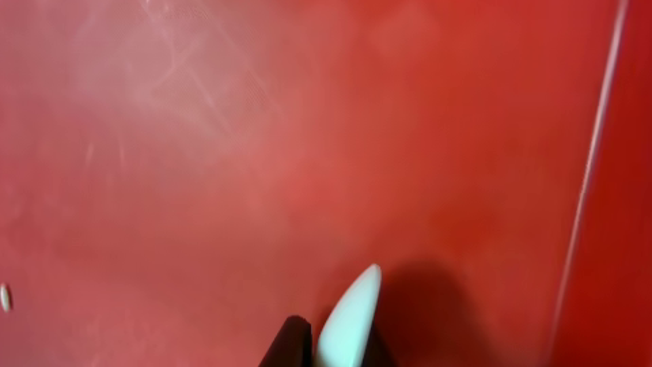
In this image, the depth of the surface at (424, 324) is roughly 9 cm.
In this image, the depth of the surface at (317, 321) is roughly 10 cm.
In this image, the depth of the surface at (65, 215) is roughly 12 cm.
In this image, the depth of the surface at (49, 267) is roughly 12 cm.
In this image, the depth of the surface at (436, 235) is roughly 9 cm.
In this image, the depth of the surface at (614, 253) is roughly 8 cm.
